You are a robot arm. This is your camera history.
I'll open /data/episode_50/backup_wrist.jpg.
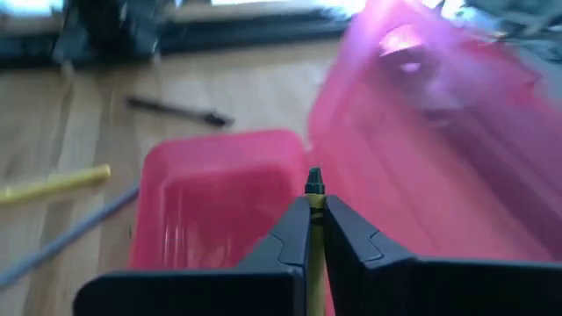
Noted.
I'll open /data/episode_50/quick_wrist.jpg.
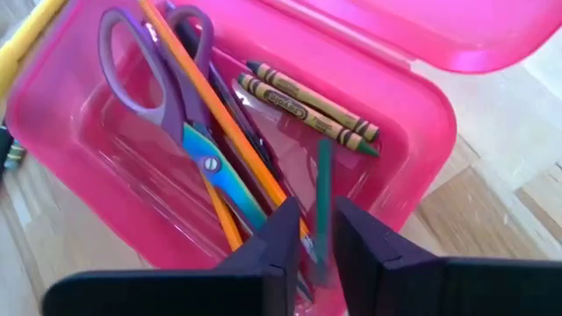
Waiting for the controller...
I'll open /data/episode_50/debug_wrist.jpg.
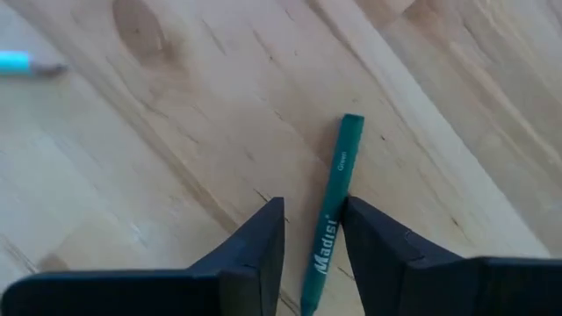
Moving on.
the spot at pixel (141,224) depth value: 11.6cm
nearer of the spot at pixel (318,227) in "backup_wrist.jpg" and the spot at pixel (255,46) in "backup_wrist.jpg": the spot at pixel (318,227) in "backup_wrist.jpg"
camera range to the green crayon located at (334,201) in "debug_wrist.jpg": 9.9cm
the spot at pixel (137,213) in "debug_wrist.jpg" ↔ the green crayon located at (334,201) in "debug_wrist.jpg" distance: 7.9cm
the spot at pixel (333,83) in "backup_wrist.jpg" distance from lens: 25.2cm
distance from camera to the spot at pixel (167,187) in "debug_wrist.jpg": 11.2cm
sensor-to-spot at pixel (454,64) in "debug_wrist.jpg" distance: 9.3cm
